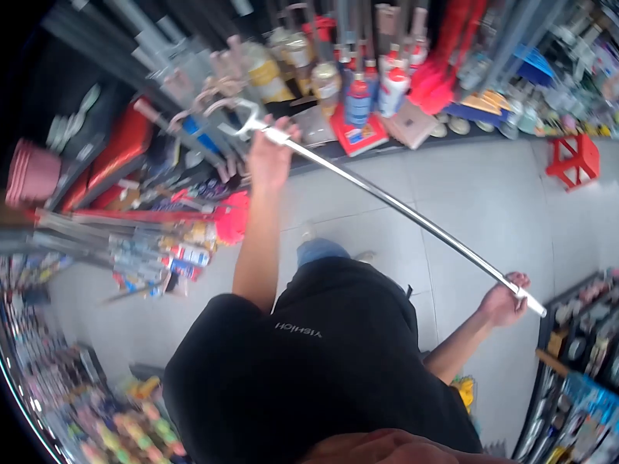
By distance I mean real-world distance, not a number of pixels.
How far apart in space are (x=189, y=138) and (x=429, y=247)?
4.944ft

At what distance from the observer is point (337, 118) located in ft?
3.91

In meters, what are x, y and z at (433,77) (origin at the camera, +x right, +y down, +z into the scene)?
(0.532, -0.706, 0.801)

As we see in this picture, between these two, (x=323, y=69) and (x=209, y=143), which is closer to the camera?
(x=323, y=69)

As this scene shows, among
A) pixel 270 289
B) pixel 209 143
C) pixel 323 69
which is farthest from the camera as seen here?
pixel 209 143

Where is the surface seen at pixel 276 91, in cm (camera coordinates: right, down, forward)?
(-15.5, -59.8, 89.0)

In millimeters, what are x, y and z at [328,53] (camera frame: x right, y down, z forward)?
(48, -671, 715)

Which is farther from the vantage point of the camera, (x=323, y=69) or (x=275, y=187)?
(x=323, y=69)

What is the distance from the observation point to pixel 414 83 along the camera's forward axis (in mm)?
883

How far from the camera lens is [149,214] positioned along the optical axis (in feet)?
5.17

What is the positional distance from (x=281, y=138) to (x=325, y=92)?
60.9 cm

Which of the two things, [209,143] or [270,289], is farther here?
[209,143]

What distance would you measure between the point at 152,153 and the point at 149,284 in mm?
1247

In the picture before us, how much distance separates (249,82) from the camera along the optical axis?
76.2 centimetres

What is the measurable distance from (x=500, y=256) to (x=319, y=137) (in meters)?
1.38

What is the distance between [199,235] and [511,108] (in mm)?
2298

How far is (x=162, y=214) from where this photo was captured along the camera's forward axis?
5.276ft

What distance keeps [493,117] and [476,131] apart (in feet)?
1.06

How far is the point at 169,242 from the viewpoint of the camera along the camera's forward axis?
63.42 inches

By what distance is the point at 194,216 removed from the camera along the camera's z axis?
1.61 meters

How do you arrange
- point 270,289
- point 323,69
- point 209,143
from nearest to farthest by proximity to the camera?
point 270,289
point 323,69
point 209,143

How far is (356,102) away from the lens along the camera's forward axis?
3.145 feet

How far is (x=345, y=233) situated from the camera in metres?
1.63
